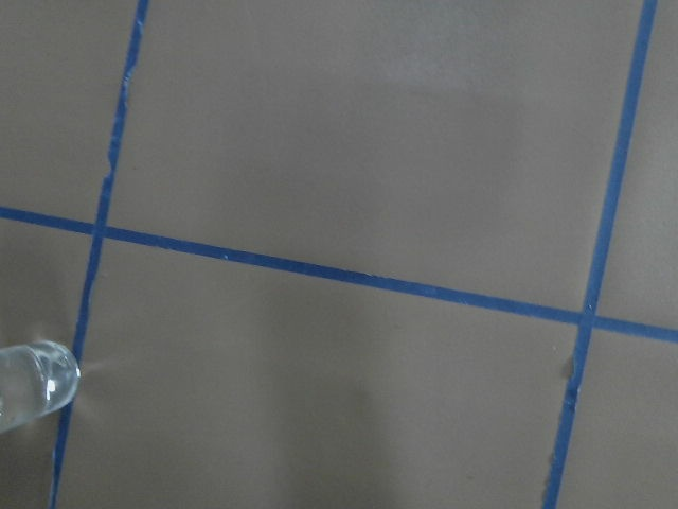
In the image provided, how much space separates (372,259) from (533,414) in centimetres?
17.3

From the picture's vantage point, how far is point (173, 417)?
409mm

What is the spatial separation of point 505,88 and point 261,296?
25.3cm

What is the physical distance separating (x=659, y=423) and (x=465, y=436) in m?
0.145

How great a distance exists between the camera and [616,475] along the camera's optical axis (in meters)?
0.373

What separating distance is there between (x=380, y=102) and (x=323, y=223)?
10.6cm

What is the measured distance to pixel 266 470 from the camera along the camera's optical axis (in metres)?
0.402

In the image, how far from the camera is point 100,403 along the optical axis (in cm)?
41.6

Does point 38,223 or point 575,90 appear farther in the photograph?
point 38,223

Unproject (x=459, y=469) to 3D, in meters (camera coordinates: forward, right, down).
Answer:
(0.386, 0.094, 0.170)

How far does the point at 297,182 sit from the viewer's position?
1.303 ft

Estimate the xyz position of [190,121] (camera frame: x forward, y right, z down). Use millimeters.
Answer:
(406, -124, -109)

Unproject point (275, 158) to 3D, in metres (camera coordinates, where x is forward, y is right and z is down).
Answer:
(0.399, -0.052, -0.077)

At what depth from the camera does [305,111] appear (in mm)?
396

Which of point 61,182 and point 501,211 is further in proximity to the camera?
point 61,182

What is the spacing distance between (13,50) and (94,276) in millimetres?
210

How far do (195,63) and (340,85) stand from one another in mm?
123

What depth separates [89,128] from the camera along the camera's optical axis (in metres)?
0.416

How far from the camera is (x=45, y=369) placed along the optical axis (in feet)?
1.271

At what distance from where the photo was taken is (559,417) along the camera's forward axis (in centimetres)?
37.7

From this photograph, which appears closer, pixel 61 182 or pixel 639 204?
pixel 639 204
